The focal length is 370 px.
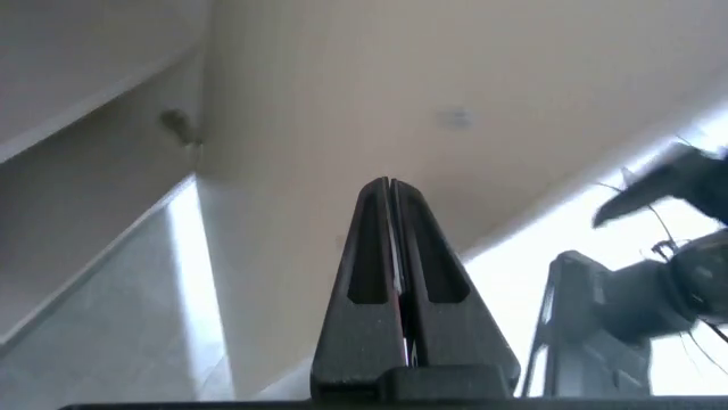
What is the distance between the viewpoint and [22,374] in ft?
1.702

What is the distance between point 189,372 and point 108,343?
13.5 cm

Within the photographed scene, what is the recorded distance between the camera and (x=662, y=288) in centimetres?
36.7

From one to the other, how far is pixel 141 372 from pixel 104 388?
0.169 feet

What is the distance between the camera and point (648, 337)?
38.6 centimetres

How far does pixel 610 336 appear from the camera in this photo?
1.303 feet

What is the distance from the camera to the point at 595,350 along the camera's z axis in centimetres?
38.5

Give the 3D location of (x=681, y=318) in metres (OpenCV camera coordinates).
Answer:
(0.310, 0.108, 0.355)

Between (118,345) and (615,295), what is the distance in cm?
71.2

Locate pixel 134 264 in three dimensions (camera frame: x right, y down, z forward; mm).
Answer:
(-404, 99, 641)

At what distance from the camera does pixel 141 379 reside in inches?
22.95

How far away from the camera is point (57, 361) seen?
541mm

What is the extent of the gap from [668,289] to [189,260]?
0.716 metres

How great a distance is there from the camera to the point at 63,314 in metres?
0.569

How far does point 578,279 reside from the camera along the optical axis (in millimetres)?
423

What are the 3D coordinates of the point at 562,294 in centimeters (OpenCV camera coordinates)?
(22.2, 9.7, 41.1)

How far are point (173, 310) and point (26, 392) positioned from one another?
21.0 cm
